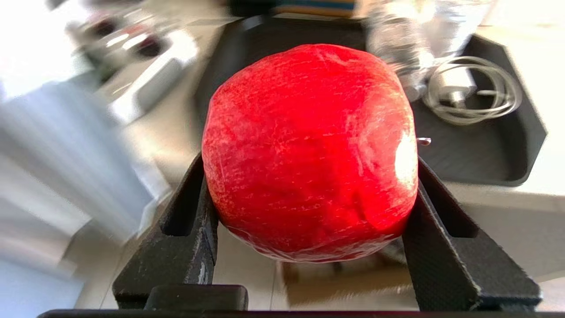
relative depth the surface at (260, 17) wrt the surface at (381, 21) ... 11.9 centimetres
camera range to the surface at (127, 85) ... 37.6 centimetres
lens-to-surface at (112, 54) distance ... 40.7 centimetres
